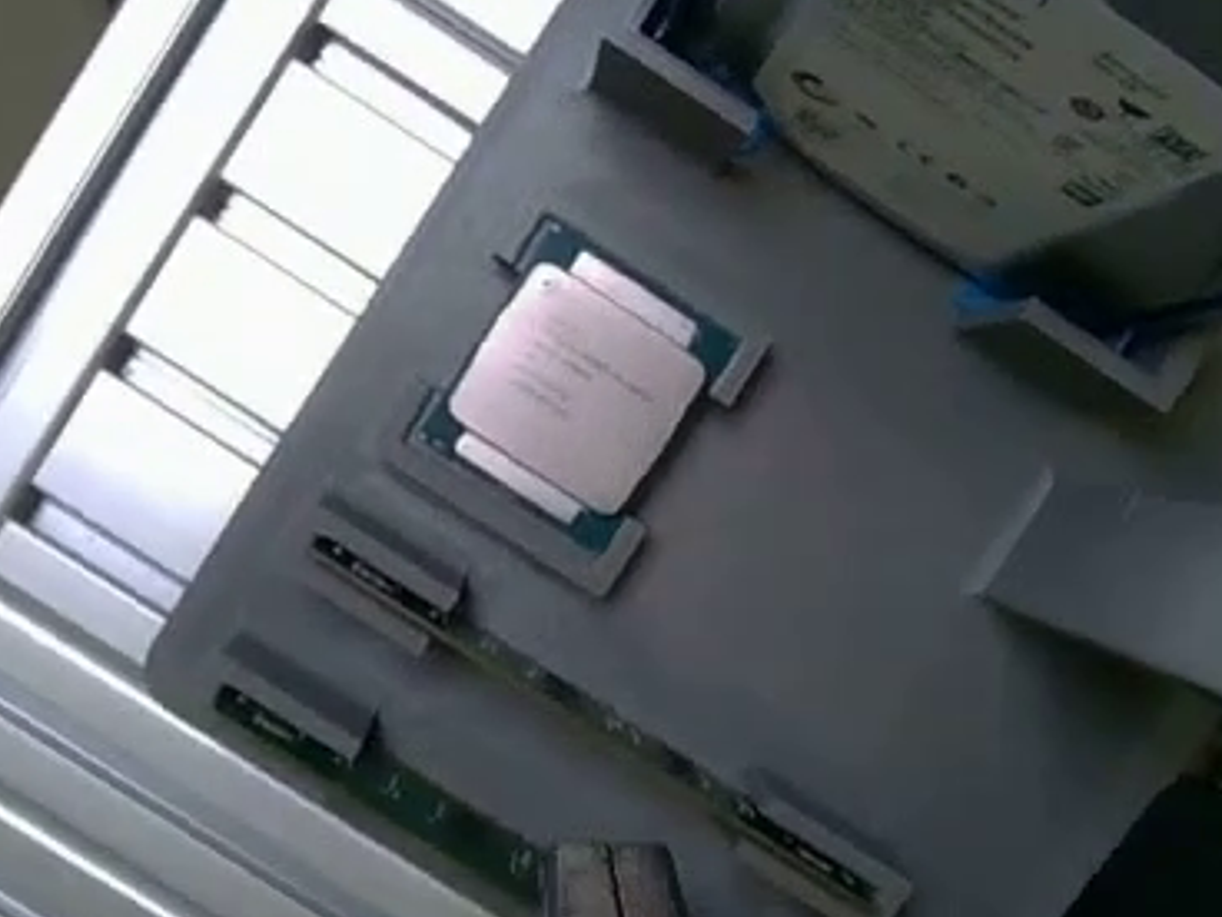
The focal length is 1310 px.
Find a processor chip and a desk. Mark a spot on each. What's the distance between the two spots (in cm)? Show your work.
Processor chip: pixel (572, 383), depth ~ 26.6 cm
Desk: pixel (111, 440), depth ~ 28.9 cm
Gap across the image ~ 10.1 cm
Depth gap = 28.9 - 26.6 = 2.3 cm
Total distance = sqrt(gap across the image**2 + depth gap**2) = sqrt(10.1**2 + 2.3**2) = 10.4 cm
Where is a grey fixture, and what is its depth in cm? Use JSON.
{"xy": [878, 606], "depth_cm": 28.2}
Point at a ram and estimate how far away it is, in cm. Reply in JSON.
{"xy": [592, 722], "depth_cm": 27.2}
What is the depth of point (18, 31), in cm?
110.0
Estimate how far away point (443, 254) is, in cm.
27.9
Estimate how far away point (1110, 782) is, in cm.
28.3
